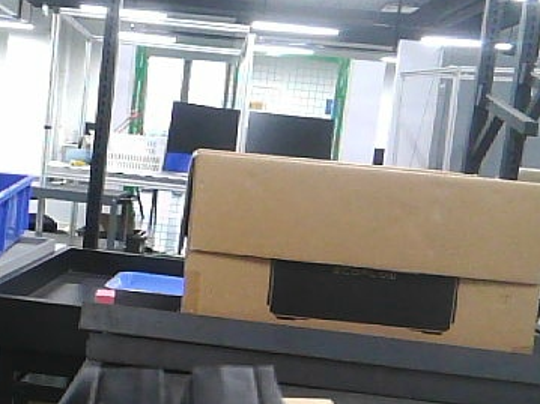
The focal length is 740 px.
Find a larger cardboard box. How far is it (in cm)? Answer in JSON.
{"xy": [426, 256], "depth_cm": 97.7}
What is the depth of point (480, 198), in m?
0.966
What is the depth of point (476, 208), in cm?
96.8
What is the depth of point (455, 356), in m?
0.955
